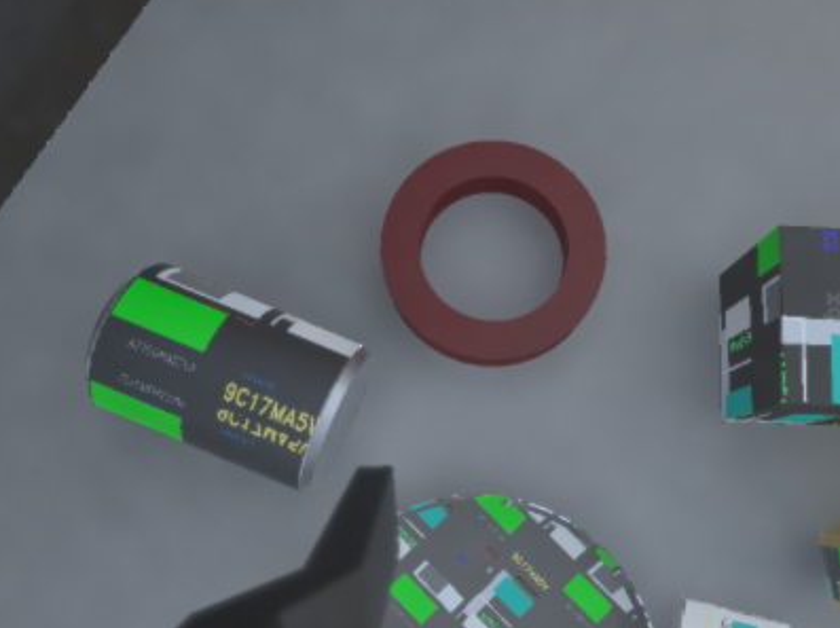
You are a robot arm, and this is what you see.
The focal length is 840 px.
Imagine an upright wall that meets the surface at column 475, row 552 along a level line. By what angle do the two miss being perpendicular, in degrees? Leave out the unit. 0
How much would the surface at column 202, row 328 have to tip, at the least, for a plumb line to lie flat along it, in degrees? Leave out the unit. 70
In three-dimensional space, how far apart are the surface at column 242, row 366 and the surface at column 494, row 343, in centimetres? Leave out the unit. 12
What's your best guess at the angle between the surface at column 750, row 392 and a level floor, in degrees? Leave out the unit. 90
